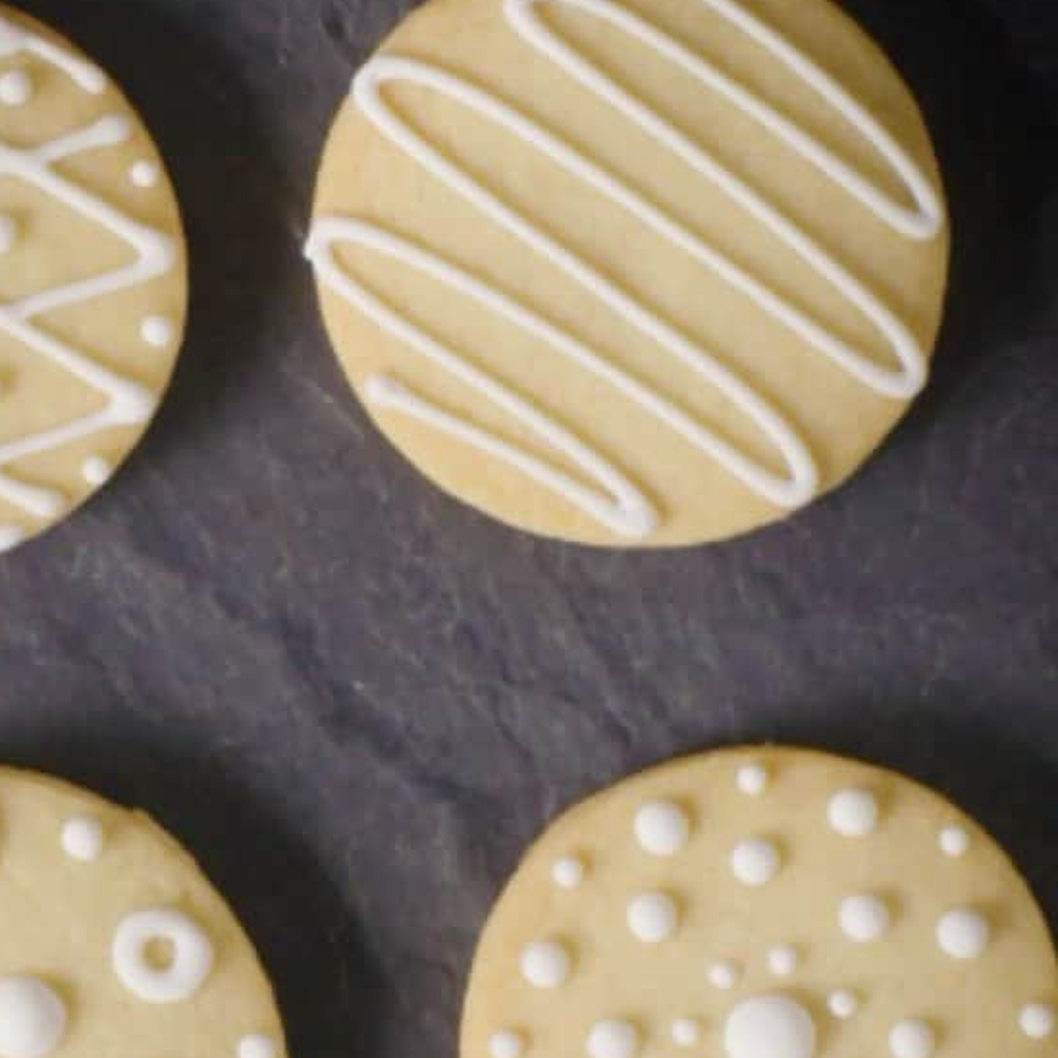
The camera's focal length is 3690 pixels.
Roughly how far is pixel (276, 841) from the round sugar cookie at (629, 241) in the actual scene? Around 0.072 metres.
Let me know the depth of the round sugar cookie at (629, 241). Depth: 0.378 metres.
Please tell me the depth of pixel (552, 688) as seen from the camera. That's 0.391 metres.
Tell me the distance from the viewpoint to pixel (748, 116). About 0.376 metres.
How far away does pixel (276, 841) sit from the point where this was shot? Its depth is about 0.392 metres.
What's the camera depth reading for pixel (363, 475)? Its depth is about 0.390 metres.
